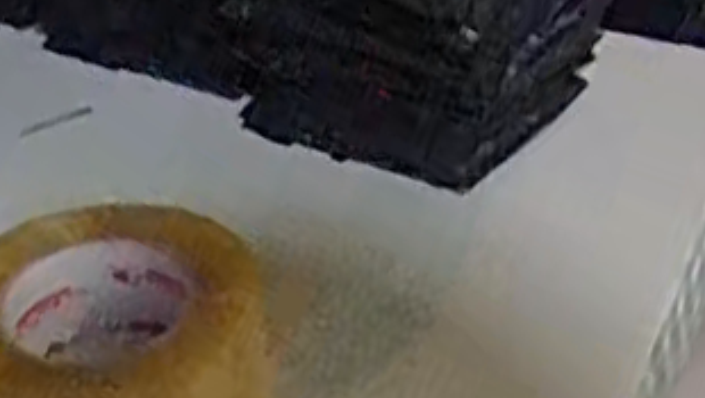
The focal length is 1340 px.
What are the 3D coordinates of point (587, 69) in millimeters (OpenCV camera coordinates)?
(134, -74, 755)

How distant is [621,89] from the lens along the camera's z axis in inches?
31.22

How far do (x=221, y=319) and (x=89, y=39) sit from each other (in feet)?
0.998

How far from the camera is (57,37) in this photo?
805 millimetres

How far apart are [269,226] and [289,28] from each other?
4.75 inches

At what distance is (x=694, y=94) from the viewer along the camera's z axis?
783 millimetres

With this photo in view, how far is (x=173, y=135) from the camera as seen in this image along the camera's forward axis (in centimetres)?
77.0

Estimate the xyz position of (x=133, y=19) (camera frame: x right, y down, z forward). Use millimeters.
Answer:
(-122, -100, 759)

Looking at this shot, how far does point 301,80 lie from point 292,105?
2.4cm

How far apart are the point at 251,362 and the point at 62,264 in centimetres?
9.5

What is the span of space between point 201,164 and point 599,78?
240mm

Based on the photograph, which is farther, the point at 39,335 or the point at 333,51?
the point at 333,51

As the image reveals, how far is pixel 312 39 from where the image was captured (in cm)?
68.4

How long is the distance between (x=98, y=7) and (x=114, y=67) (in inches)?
1.52

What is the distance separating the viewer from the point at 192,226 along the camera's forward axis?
570mm

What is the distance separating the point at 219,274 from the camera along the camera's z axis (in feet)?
1.811

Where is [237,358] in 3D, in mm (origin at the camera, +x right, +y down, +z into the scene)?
(-46, 64, 543)

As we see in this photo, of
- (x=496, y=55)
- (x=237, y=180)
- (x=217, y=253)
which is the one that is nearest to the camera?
(x=217, y=253)

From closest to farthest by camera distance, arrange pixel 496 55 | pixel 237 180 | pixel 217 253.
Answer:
pixel 217 253, pixel 496 55, pixel 237 180

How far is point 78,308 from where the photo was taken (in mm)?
577

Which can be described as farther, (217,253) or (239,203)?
(239,203)

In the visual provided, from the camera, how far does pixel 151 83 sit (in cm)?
77.7
